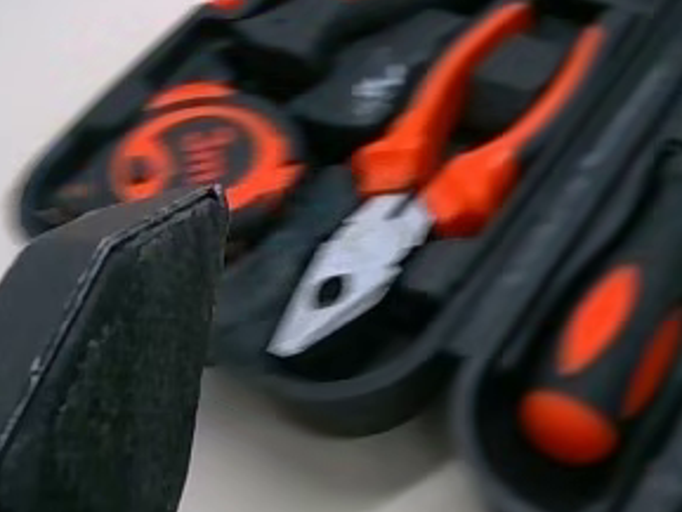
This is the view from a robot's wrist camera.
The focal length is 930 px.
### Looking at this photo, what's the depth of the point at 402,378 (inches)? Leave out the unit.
8.7

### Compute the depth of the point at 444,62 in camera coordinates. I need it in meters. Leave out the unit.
0.288

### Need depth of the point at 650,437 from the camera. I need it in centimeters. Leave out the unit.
20.7

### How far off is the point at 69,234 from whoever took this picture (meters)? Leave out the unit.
0.080

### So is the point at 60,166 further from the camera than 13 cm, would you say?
Yes

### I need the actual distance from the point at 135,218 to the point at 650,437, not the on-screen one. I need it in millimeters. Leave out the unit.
157

